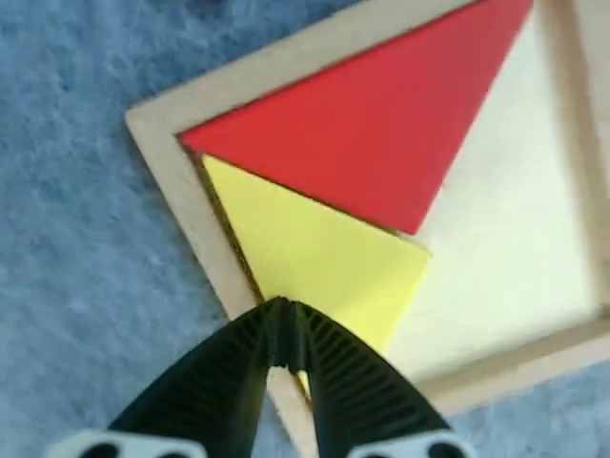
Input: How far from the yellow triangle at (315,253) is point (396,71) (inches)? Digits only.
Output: 2
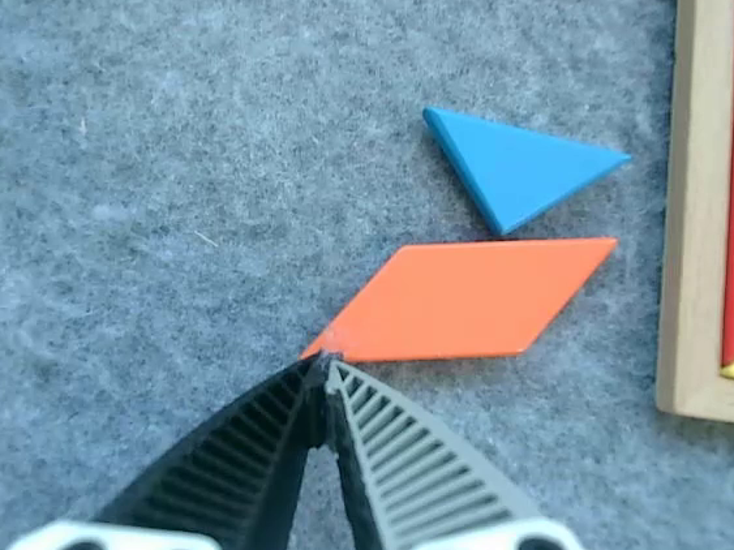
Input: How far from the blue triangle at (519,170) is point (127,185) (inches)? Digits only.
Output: 4
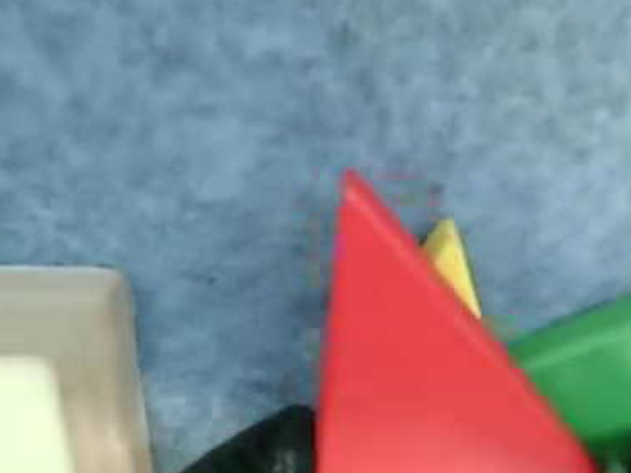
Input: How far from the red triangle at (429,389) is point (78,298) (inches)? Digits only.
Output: 2
